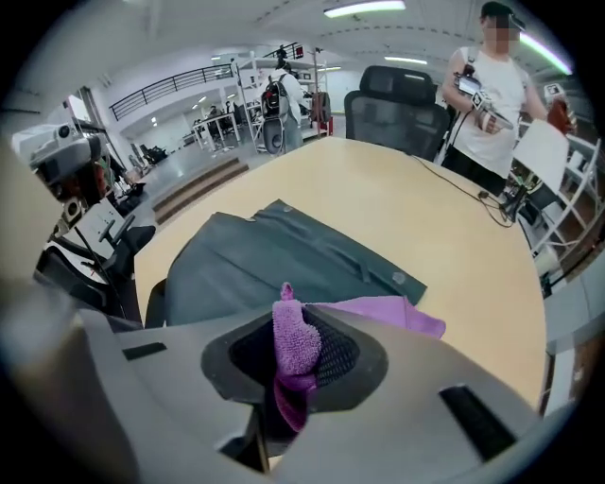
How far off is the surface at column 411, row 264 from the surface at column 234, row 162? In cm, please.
Just about 296.2 cm.
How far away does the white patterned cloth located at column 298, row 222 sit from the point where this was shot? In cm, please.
I can't find the white patterned cloth in this picture.
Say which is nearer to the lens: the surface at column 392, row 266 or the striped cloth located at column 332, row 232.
I can't answer that: there isn't a striped cloth in the photo.
